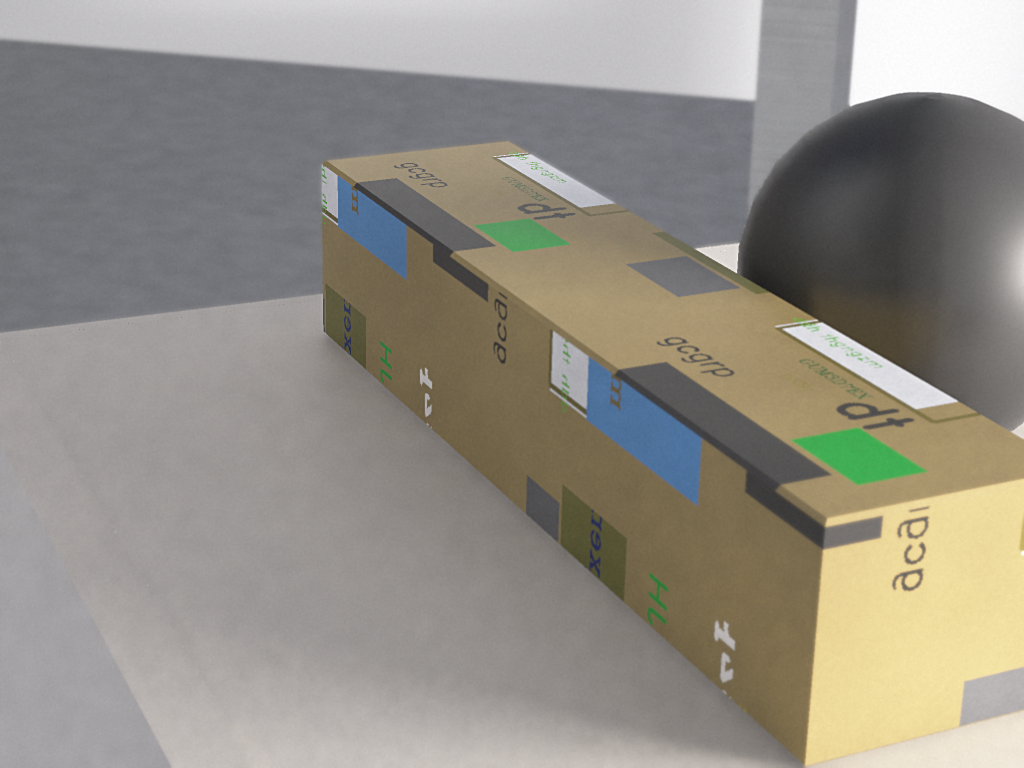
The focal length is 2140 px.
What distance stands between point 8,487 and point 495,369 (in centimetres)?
9.4

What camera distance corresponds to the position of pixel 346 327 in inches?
17.31

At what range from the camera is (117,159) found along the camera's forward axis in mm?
4527

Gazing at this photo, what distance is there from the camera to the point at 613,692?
316 millimetres

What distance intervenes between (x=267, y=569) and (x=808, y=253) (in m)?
0.108

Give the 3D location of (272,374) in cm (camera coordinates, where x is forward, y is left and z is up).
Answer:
(43.2, 4.8, 0.2)

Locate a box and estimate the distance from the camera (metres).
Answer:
[693,443], 0.313 metres

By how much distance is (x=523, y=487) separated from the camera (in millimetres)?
370

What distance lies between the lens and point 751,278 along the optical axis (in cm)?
38.5

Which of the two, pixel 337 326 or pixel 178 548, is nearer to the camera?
pixel 178 548

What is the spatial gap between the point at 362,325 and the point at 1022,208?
13.6cm

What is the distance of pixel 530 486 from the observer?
0.368 metres

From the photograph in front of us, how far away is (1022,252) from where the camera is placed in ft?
1.192

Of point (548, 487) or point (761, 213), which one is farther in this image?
point (761, 213)

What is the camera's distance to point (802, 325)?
353mm

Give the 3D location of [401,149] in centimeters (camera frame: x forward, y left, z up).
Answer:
(464.7, 24.0, 51.0)

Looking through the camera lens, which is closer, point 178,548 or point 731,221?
point 178,548
